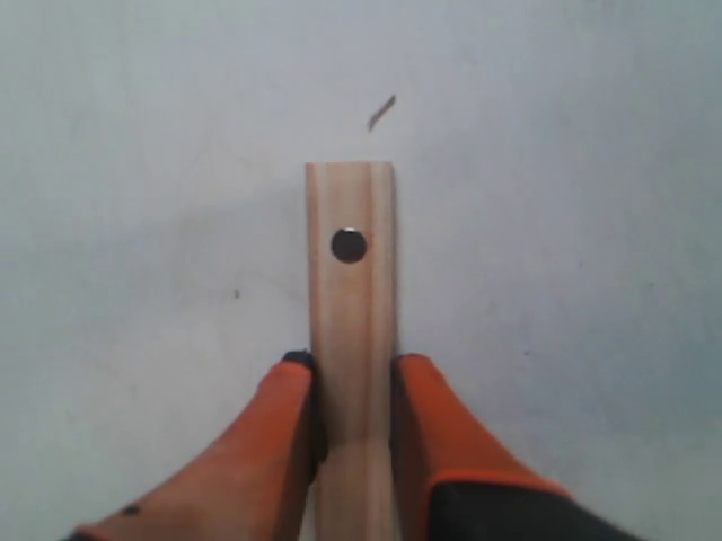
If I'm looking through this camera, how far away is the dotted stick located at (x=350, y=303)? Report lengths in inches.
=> Approximately 4.6 in.
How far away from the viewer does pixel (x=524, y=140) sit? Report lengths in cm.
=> Maybe 11.6 cm.
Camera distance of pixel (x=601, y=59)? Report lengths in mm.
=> About 112 mm from the camera.
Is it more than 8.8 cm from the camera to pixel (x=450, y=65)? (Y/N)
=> Y
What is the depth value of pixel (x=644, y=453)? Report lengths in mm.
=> 126 mm, roughly.
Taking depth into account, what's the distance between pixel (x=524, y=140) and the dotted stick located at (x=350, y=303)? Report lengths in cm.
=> That's roughly 5.0 cm.
